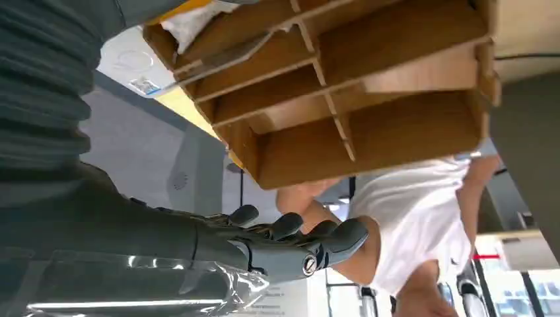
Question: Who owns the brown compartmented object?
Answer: The photo doesn't show who owns it, so I can't tell.

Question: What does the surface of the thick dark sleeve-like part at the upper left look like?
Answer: Ribbed, with ridges

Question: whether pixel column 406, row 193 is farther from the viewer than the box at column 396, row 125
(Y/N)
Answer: Y

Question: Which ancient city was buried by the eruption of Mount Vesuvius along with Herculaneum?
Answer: Pompeii was buried by the eruption in 79 AD.

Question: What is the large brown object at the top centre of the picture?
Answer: A divided tray with compartments

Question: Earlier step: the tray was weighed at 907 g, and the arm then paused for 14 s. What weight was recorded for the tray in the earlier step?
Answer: 907 g

